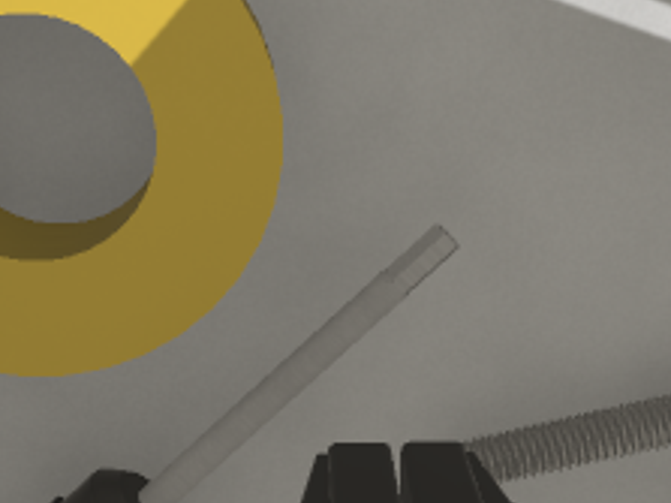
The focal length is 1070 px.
- the bolt located at 624,429 depth (inches): 6
- pixel 212,173 depth (inches): 5
- pixel 365,31 depth (inches): 6
- pixel 91,46 depth (inches): 6
